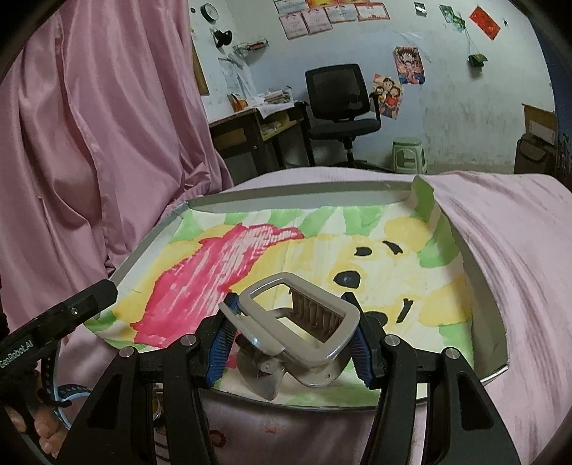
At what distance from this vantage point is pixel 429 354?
0.216 feet

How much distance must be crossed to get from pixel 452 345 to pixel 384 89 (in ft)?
6.546

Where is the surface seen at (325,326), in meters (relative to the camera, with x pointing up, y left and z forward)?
(-0.042, -0.019, 0.101)

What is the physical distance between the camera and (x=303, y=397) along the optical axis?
84 millimetres

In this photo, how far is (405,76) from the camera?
1.257 m

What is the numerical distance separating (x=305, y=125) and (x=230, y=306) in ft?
5.332

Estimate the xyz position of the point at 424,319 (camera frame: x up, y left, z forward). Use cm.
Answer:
(-5.7, -9.8, 12.8)

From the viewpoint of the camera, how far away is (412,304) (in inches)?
5.55

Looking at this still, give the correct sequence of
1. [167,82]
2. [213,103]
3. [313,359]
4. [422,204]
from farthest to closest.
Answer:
[213,103] → [167,82] → [422,204] → [313,359]

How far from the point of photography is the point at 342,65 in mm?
1259

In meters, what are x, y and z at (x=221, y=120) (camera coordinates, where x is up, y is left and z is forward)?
(0.497, 0.272, 0.786)

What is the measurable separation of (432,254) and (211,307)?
206 mm

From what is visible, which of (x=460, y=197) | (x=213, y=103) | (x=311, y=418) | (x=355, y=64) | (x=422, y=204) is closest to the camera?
(x=311, y=418)

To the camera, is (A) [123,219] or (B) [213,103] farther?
(B) [213,103]

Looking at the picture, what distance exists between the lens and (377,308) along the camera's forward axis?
148 millimetres

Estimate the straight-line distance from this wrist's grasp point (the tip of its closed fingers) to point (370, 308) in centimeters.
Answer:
6.5

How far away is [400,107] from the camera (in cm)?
144.3

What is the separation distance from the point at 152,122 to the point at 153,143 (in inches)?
3.37

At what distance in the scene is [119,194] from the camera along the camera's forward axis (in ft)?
1.674

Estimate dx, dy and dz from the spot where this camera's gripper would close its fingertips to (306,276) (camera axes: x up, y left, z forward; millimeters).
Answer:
(5, -16, 61)

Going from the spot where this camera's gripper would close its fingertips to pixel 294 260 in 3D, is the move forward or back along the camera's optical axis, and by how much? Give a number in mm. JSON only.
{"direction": "forward", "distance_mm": 81}

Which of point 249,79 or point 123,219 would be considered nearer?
point 123,219

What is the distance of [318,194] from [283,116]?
115.1cm

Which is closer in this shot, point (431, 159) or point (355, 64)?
point (355, 64)

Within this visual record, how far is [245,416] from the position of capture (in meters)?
0.099

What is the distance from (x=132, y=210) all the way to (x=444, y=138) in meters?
2.267

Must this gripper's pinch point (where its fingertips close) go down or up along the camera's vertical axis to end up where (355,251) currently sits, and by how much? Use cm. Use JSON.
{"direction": "up", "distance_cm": 2.6}
